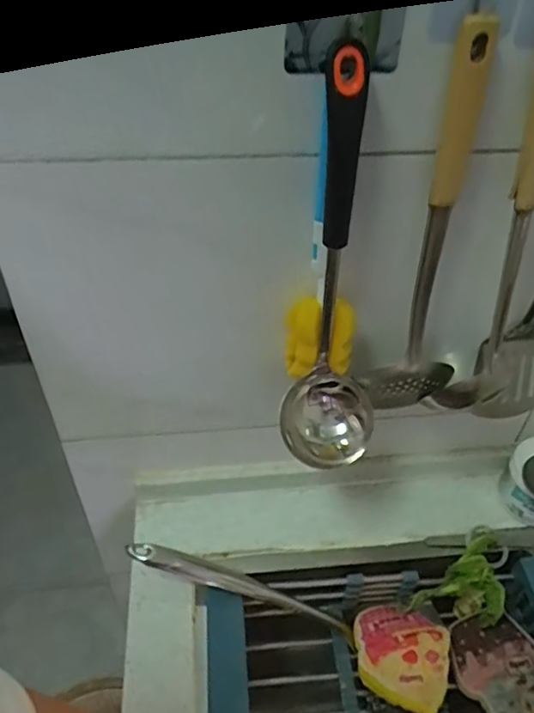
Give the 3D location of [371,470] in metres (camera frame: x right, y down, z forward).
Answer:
(0.124, 0.135, 0.676)

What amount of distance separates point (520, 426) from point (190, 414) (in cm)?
39.0

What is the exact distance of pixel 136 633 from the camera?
561 mm

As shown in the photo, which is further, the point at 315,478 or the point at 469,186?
the point at 315,478

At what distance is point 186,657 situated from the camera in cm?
54.6

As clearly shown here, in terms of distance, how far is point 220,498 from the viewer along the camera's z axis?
2.187 feet

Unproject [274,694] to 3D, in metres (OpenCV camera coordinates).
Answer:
(0.008, 0.351, 0.591)

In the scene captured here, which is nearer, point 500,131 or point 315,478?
point 500,131

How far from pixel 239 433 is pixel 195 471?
0.246ft

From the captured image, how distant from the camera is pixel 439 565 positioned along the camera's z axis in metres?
0.625

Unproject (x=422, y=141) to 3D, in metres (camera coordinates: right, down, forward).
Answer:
(0.117, -0.161, 0.426)

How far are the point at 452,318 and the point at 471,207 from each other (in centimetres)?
12.4

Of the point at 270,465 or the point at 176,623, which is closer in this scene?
the point at 176,623

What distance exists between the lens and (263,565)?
616mm

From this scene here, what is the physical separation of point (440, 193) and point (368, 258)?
0.082 meters

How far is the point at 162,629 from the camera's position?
56.3cm

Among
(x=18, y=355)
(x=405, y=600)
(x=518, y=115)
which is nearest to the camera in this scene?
(x=518, y=115)

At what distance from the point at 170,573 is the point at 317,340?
294 mm

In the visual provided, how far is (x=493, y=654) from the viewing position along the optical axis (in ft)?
1.969

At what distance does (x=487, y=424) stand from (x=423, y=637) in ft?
0.801

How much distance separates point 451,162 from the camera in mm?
402

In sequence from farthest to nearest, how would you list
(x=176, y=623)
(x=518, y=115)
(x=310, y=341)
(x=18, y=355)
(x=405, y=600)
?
(x=18, y=355), (x=405, y=600), (x=176, y=623), (x=310, y=341), (x=518, y=115)

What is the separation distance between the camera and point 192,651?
1.806ft
